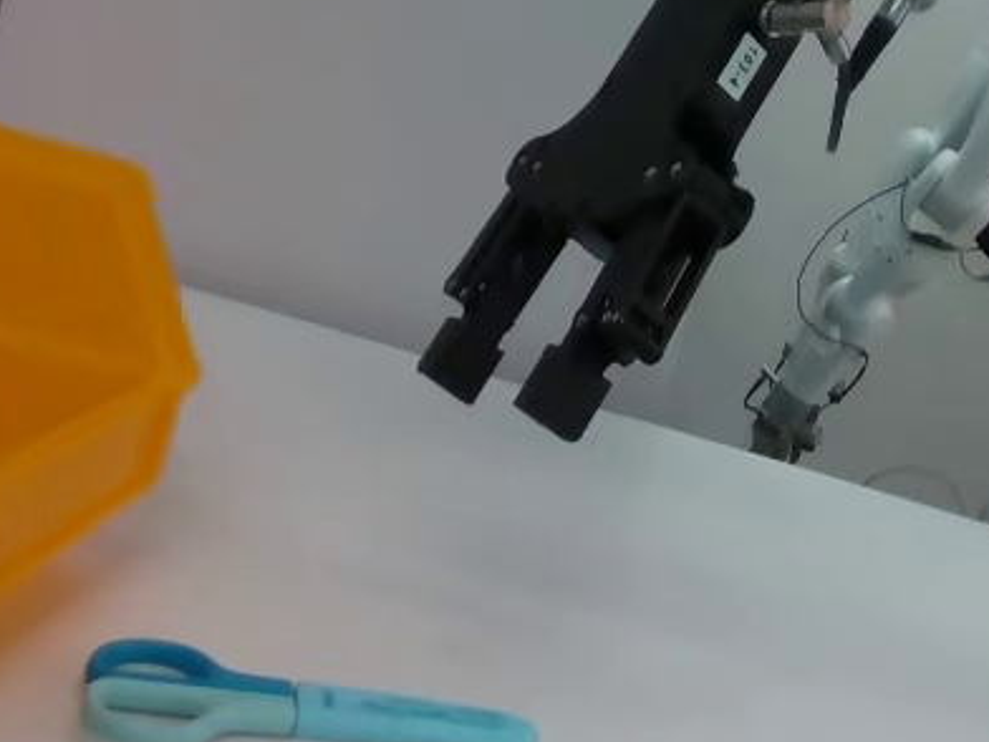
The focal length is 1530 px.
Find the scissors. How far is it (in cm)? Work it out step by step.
Pixel: (296, 712)
Opposite edges: (87, 691), (534, 728)
Size in the image = sqrt((534 - 87)^2 + (728 - 691)^2) = 449 px
True size: about 12.1 cm
Depth = focal length * true size / size in the image = 1530 * 12.1 / 449 = 41.2 cm
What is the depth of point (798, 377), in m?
2.009
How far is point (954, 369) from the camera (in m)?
2.375
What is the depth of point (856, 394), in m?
2.398
